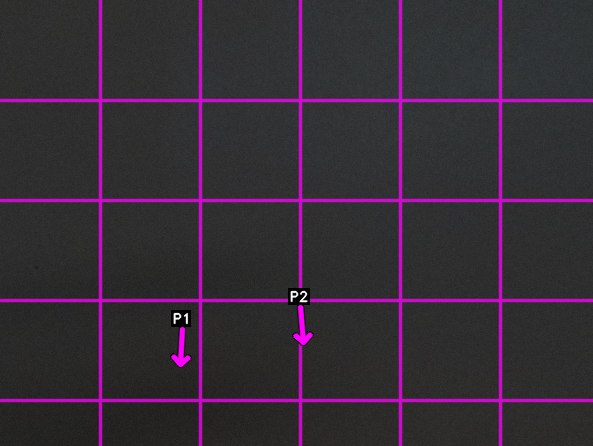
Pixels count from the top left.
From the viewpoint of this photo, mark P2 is 0.569 m away.
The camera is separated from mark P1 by 0.571 m.
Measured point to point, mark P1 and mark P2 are 0.092 m apart.
